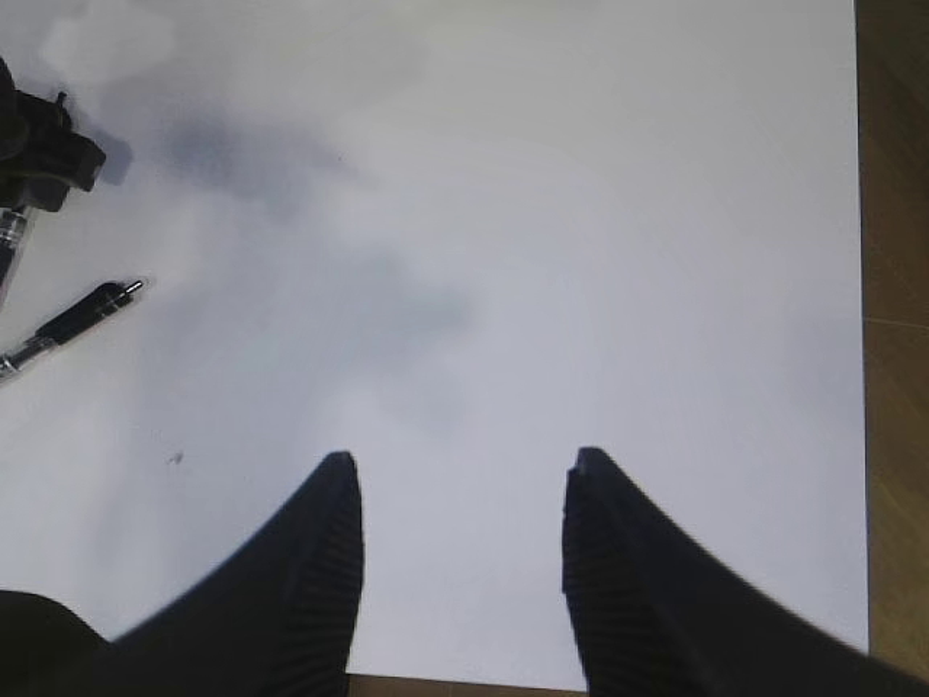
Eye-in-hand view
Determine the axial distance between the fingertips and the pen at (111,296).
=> ~26 cm
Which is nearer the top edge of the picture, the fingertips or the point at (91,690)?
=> The fingertips
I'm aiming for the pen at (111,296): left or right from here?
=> Left
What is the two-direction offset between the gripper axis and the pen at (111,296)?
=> Left by 18 cm and down by 7 cm
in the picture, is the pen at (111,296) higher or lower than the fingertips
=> Higher
